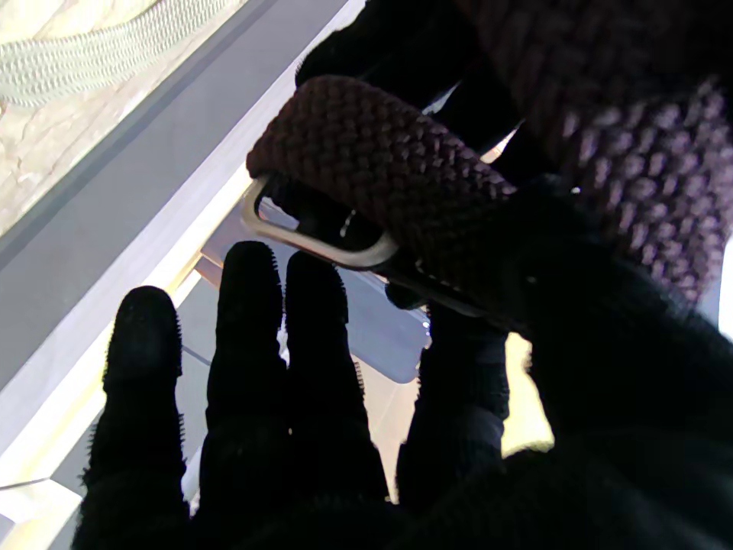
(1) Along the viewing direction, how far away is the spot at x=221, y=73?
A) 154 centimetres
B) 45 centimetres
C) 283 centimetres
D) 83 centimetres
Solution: B
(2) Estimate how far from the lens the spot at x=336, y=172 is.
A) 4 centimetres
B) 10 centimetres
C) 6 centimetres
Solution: B
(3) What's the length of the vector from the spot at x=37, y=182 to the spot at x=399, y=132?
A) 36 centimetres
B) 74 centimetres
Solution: A
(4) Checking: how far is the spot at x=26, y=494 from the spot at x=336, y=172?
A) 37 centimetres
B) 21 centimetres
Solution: A
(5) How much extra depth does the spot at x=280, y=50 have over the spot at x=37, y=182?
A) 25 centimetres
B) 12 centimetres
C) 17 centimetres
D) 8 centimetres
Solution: C
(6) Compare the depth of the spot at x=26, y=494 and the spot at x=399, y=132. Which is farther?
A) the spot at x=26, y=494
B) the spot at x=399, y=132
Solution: A
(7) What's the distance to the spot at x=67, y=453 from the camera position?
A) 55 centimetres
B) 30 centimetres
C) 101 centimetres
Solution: B
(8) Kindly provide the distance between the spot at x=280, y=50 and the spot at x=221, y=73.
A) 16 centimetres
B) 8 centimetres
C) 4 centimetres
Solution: B
